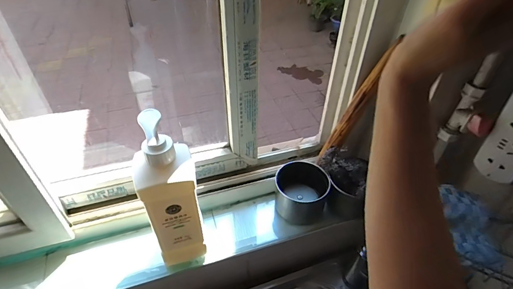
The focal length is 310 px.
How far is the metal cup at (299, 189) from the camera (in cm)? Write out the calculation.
Edge pixels: (302, 160), (302, 225)
Physical span ≈ 12.6 cm
Span in the image = 225 - 160 = 65 px
Distance = focal length * physical span / span in the image = 310 * 12.6 / 65 = 60.1 cm
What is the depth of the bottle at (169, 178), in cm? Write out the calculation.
Edge pixels: (149, 108), (183, 262)
Physical span ≈ 23.1 cm
Span in the image = sqrt((183 - 149)^2 + (262 - 108)^2) = 158 px
Distance = focal length * physical span / span in the image = 310 * 23.1 / 158 = 45.3 cm
